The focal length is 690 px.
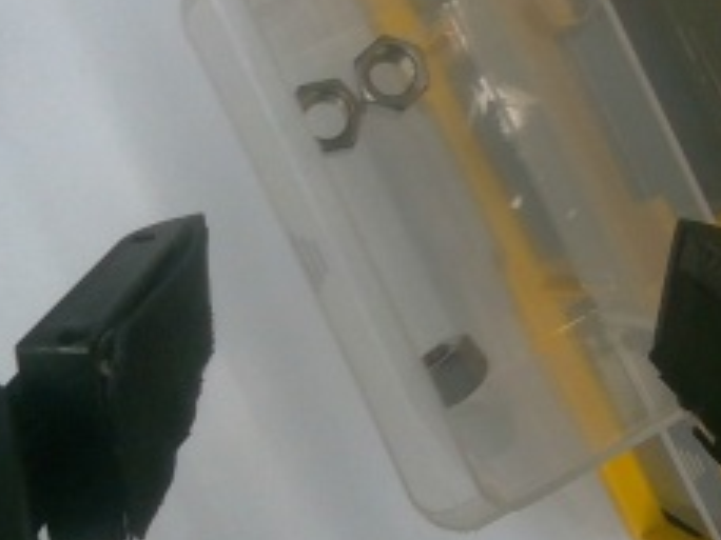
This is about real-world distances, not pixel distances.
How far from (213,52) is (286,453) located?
230 millimetres

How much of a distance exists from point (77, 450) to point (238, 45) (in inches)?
3.17

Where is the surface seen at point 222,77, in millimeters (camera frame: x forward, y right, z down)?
(129, -26, -37)

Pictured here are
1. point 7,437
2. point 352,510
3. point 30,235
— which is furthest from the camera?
point 352,510

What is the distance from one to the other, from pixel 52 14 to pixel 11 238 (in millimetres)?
103

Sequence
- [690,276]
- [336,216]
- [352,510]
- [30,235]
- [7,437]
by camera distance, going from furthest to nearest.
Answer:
[352,510] > [30,235] > [336,216] > [690,276] > [7,437]

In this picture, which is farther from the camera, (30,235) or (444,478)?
(30,235)

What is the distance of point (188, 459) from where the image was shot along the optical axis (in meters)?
0.315

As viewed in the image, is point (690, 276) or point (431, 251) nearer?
point (690, 276)

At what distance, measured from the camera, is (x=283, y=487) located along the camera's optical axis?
321mm

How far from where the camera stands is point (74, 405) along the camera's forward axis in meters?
0.069

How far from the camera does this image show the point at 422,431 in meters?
0.130

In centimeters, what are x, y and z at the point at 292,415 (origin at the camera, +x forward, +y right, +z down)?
(32.2, -3.1, 6.7)

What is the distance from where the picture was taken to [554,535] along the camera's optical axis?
0.340m

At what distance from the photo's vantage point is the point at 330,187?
0.416ft

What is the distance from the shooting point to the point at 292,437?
322 mm

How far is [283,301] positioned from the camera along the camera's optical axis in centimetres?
32.1

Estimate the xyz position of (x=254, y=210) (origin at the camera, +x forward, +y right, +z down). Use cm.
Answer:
(31.9, -4.9, -2.8)

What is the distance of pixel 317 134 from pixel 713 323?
256 mm

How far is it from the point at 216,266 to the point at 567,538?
0.214 metres

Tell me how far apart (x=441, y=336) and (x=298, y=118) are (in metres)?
0.220

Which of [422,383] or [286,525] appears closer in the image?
[422,383]

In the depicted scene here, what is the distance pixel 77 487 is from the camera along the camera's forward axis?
2.85 inches
